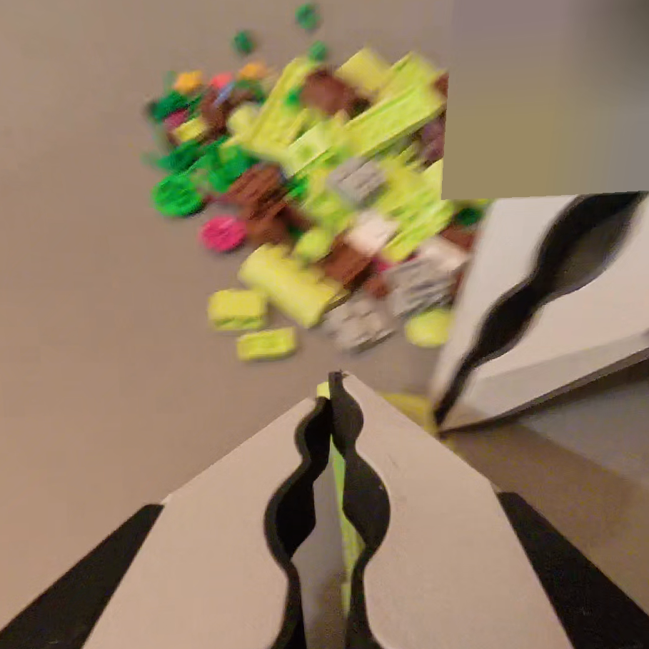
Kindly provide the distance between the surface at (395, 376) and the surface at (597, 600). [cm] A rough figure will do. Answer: I'd say 12cm.
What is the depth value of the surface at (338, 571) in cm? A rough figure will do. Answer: The surface at (338, 571) sits about 15cm away.
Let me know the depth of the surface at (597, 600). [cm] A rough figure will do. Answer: Roughly 7cm.
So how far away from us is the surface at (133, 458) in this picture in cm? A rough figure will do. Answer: Depth: 17cm.
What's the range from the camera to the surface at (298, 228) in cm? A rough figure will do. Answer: 22cm.
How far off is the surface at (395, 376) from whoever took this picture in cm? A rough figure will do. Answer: Depth: 19cm.
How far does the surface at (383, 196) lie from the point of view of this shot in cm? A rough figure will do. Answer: 22cm from the camera.
